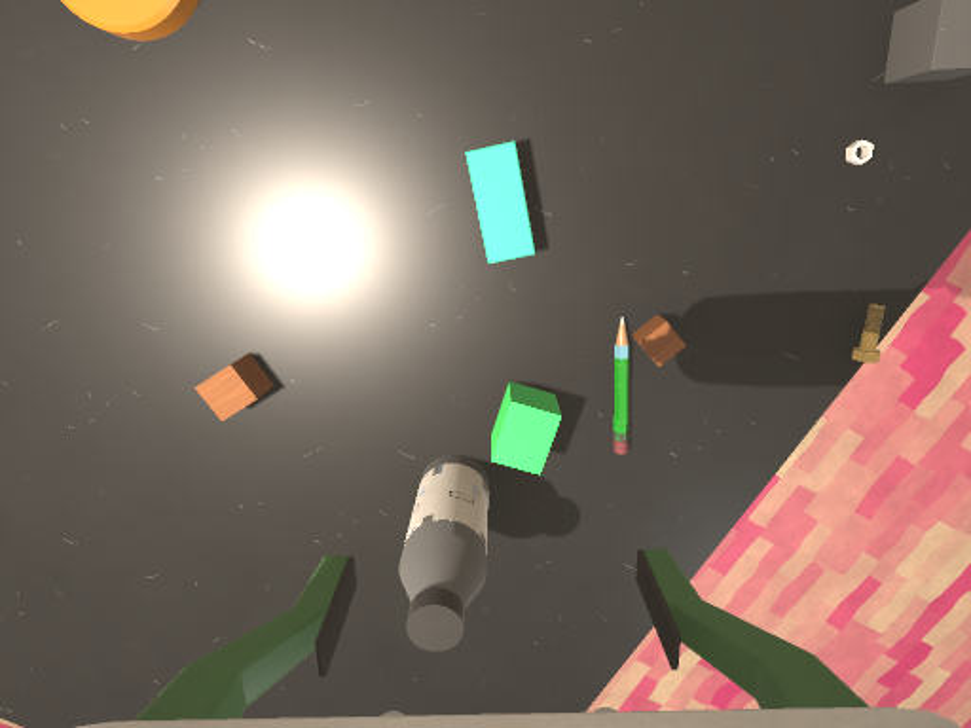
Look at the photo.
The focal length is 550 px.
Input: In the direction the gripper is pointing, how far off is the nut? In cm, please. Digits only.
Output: 24.8
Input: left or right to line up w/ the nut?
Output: right
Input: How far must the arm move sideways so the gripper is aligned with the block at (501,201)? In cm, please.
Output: 0.7 to the right
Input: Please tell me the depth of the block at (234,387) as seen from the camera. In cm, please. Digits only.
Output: 37.6
